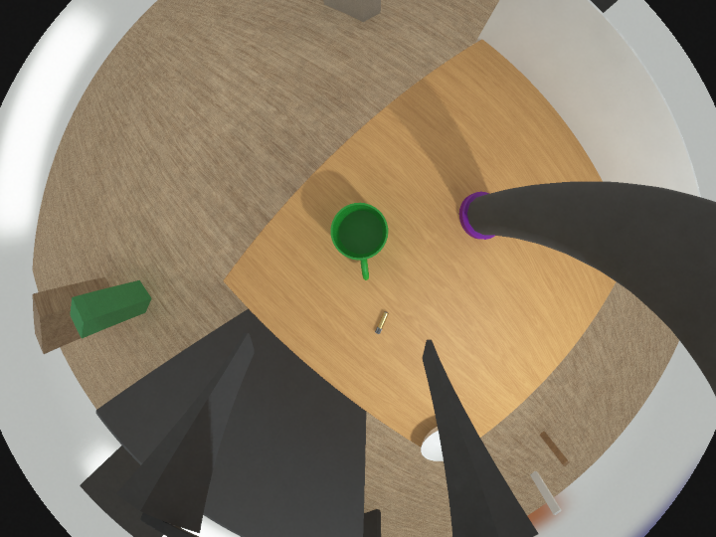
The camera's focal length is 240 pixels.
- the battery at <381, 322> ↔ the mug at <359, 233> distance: 6.6 in.
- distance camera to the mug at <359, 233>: 17.0 in.
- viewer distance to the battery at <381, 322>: 17.5 in.
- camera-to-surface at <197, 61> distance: 43.6 in.
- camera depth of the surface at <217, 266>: 51.1 in.
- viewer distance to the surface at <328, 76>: 44.3 in.
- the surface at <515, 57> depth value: 13.2 in.
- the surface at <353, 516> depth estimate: 18.6 in.
